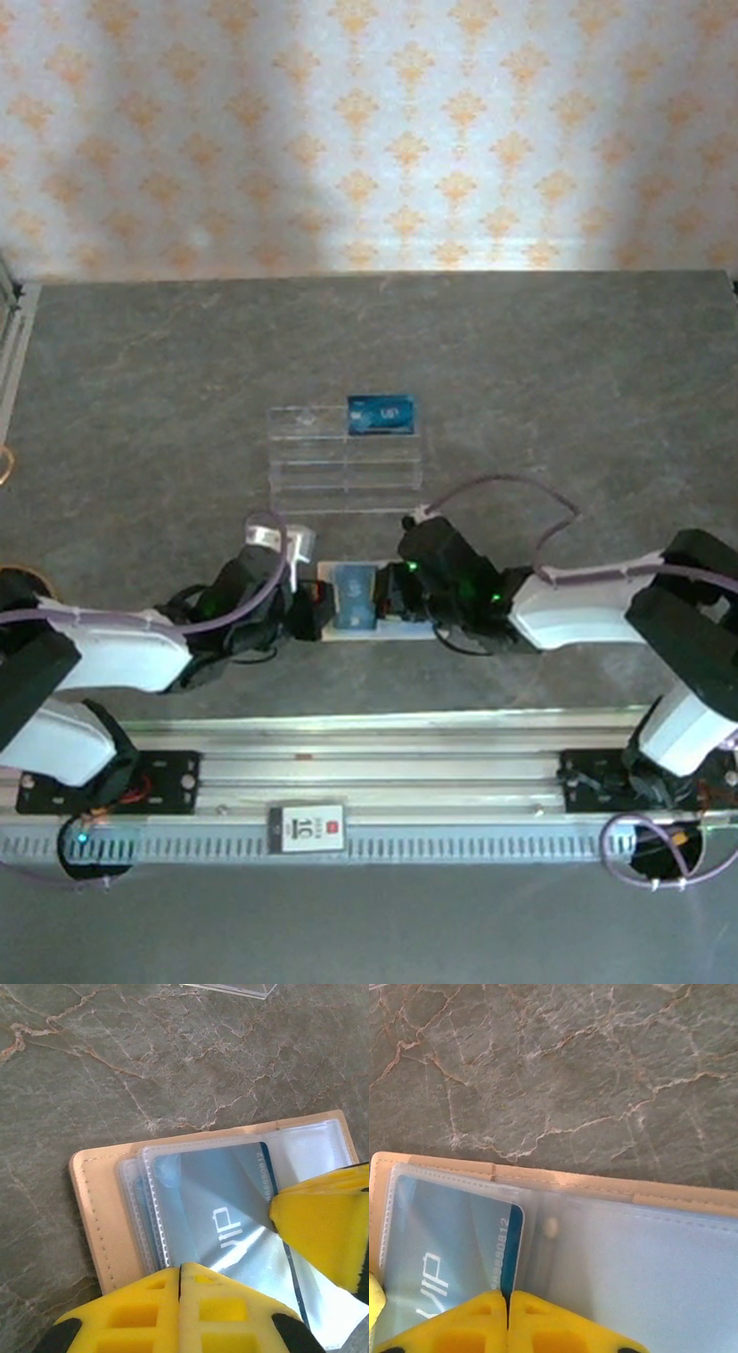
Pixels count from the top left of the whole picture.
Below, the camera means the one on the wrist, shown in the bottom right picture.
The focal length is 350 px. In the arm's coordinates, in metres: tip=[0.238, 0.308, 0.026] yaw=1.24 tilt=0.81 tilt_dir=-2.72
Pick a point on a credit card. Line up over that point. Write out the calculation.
Credit card: pixel (444, 1235)
Spot straight below the gripper: (532, 1302)
Offset right in the picture ≈ -0.027 m
Offset up in the picture ≈ 0.019 m
Picture right, in the arm's axes = (cos(yaw), sin(yaw)) = (cos(1.24), sin(1.24)) = (0.325, 0.946)
Picture up, in the arm's axes = (-sin(yaw), cos(yaw)) = (-0.946, 0.325)
Move = offset right * picture right + offset up * picture up = -0.027 * (0.325, 0.946) + 0.019 * (-0.946, 0.325) = (-0.027, -0.019) m
New position = tip + move = (0.238, 0.308) + (-0.027, -0.019) = (0.211, 0.289) m
Length of the move = sqrt((-0.027)^2 + (-0.019)^2) = 0.033 m
Already lined up (within 0.02 m)? 0.033 >= 0.02, so no
